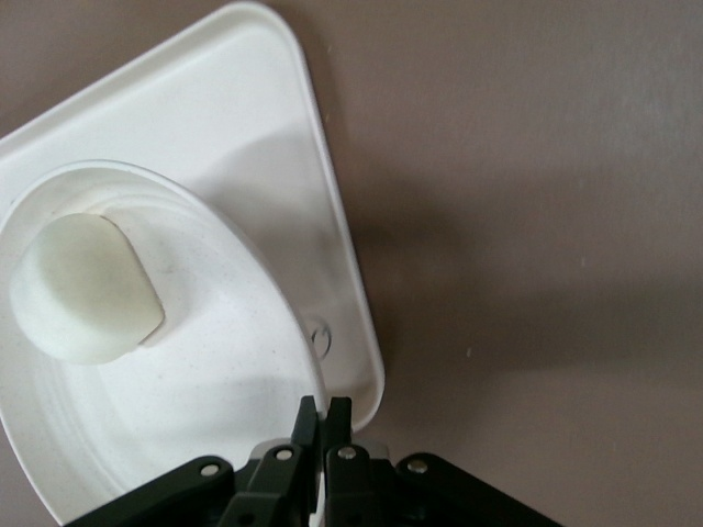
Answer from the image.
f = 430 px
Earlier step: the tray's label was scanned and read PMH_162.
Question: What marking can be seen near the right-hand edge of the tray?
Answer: There is a small, dark, ring-shaped mark there.

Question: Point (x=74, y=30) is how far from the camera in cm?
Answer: approximately 26.4cm

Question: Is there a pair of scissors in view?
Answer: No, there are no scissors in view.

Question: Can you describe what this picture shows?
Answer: A black gripper is over a brown surface, beside a white rectangular tray with a round white dish on it that holds a smooth, pale, rounded object.

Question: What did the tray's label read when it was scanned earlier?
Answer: The label read PMH_162.

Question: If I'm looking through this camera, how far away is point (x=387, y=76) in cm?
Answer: approximately 19.1cm

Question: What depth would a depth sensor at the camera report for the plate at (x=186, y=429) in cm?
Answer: approximately 19.8cm

